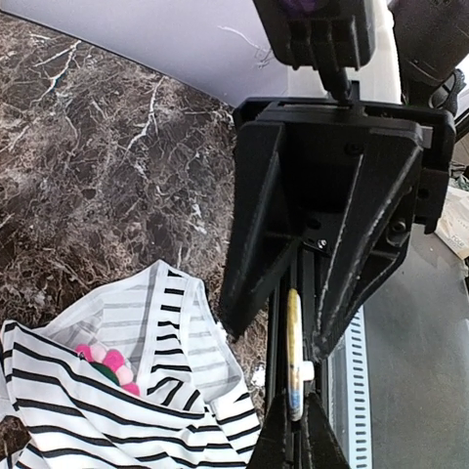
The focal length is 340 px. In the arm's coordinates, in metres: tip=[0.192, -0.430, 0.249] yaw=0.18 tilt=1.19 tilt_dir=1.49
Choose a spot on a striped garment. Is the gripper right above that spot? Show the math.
Striped garment: pixel (192, 417)
Where the gripper would land: (161, 435)
Offset right in the picture ≈ 0.024 m
Offset up in the picture ≈ 0.018 m
Picture right, in the arm's axes = (cos(yaw), sin(yaw)) = (cos(0.18), sin(0.18)) = (0.984, 0.179)
Picture up, in the arm's axes = (-sin(yaw), cos(yaw)) = (-0.179, 0.984)
Move = offset right × picture right + offset up × picture up = 0.024 × (0.984, 0.179) + 0.018 × (-0.179, 0.984) = (0.020, 0.022) m
New position = tip + move = (0.192, -0.430) + (0.020, 0.022) = (0.212, -0.408) m
Distance to move = √(0.020² + 0.022²) = 0.030 m
Lined up (within 0.02 m)? 0.030 ≥ 0.02, so no
